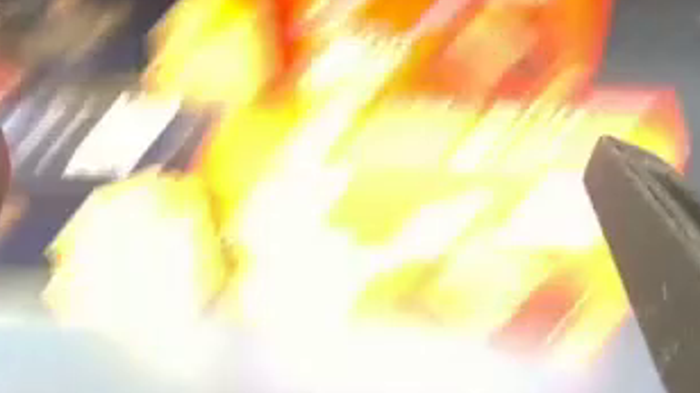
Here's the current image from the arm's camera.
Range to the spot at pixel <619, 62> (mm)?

508 millimetres

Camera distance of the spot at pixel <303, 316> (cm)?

35.5 centimetres

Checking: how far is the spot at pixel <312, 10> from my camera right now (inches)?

18.0 inches

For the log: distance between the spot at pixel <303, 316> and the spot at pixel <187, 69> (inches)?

8.1 inches

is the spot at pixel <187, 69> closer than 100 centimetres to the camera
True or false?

true

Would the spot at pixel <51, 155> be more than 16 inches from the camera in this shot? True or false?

false

